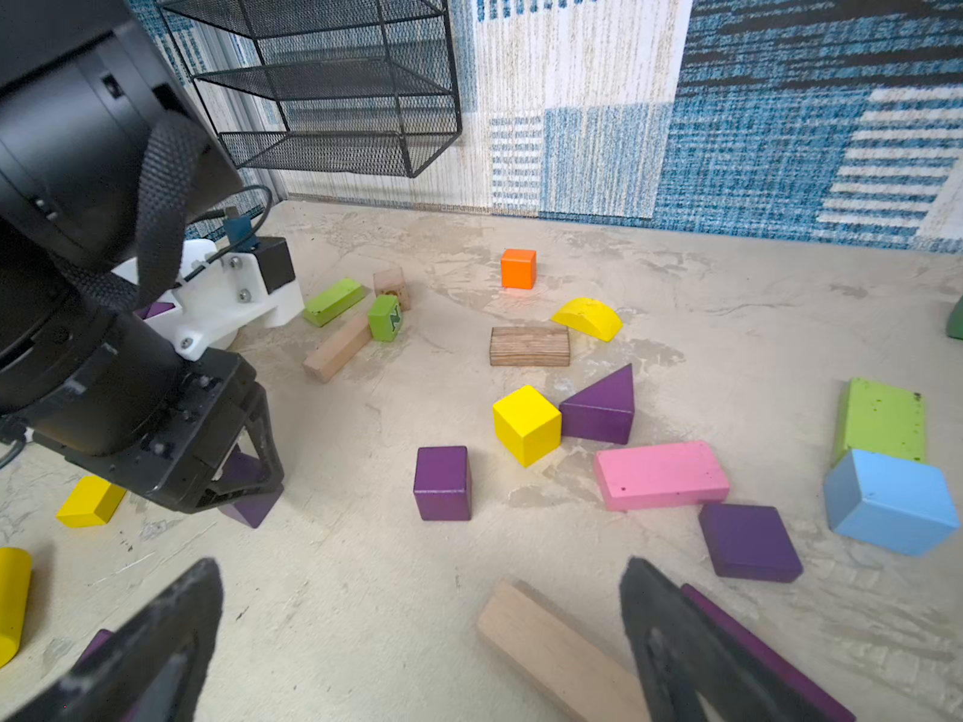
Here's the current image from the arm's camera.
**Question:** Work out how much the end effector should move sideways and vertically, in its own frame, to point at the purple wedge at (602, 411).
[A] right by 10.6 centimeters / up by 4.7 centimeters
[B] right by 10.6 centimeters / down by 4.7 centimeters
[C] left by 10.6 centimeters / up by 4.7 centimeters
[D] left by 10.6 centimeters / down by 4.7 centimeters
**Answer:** B

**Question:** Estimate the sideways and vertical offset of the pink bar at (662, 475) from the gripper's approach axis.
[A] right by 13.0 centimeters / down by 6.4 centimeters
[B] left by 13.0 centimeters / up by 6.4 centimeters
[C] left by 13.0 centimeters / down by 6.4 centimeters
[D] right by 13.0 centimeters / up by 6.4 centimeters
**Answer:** A

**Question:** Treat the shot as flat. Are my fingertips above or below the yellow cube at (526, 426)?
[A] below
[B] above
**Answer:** A

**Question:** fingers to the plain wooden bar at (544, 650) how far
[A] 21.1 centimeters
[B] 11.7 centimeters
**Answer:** B

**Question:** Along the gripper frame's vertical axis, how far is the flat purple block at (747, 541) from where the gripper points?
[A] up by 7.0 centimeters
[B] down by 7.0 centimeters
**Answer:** B

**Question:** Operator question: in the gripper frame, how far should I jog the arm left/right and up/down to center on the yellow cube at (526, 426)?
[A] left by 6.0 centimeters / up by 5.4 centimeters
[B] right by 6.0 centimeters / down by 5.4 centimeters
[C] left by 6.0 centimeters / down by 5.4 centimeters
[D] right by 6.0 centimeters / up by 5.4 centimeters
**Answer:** B

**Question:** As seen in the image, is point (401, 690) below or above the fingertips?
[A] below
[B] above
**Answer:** A

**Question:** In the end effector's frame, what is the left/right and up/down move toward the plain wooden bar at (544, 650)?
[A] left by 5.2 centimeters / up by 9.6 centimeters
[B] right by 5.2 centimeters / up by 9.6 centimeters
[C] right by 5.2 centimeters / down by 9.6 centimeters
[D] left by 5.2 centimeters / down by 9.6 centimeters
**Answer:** C

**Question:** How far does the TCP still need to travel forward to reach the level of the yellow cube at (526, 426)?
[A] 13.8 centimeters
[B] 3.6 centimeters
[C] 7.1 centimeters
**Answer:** A

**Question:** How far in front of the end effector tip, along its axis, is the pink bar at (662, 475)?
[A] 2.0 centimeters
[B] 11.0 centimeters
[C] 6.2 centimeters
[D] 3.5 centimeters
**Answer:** B

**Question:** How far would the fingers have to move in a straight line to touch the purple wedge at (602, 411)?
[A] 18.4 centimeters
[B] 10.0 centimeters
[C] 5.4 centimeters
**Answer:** A

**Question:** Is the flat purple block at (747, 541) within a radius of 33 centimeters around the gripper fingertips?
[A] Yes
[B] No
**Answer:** A

